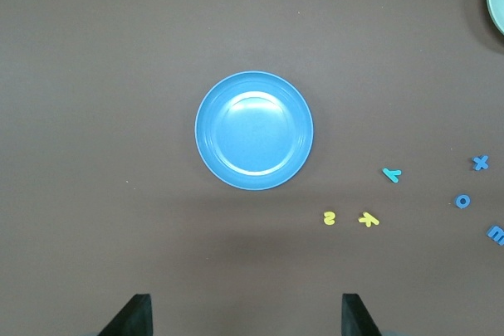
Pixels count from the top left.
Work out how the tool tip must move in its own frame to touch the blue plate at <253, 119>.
left by 1.5 cm; up by 13.0 cm; forward by 40.0 cm
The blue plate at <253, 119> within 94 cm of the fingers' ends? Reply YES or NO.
YES
